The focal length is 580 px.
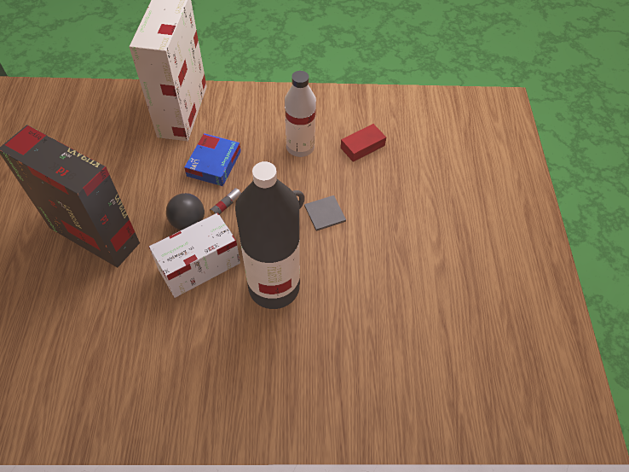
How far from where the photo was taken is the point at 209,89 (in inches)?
48.72

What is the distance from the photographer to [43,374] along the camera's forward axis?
898 mm

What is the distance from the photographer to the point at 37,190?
910 mm

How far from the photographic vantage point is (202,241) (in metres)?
0.94

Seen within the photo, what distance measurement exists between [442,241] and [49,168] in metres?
0.66

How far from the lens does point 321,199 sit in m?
1.08

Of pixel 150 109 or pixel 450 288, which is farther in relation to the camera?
pixel 150 109

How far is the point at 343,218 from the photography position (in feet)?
3.46

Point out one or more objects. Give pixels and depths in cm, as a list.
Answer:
- battery (225,202): 105.8 cm
- box (170,64): 99.4 cm
- ball (184,211): 99.2 cm

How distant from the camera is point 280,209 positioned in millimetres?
757

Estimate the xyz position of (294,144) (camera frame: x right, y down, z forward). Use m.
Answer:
(-0.039, -0.177, 1.114)

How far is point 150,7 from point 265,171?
1.642ft

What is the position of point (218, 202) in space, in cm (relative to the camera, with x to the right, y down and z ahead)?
(-17.6, -6.1, 105.8)

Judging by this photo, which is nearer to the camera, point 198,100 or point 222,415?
point 222,415

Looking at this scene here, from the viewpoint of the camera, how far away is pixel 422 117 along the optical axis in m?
1.21

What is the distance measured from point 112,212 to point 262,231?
0.951 ft

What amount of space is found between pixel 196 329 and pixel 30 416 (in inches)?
10.57

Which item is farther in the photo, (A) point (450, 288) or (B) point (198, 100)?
(B) point (198, 100)
